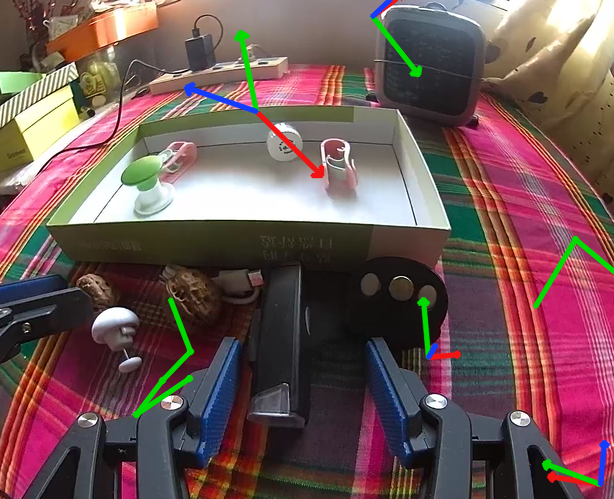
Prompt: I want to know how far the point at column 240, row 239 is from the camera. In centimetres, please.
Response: 13.7 cm

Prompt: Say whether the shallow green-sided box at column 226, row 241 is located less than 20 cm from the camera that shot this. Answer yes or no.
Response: Yes

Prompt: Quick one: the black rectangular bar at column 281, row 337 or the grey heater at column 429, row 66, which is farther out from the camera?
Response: The grey heater

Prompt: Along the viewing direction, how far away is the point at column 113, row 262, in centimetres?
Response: 15.9 cm

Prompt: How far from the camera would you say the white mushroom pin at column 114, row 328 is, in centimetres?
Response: 11.1 cm

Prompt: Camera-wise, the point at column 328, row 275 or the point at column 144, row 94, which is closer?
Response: The point at column 328, row 275

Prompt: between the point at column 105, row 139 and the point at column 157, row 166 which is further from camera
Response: The point at column 105, row 139

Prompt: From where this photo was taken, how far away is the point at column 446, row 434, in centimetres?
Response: 5.8 cm

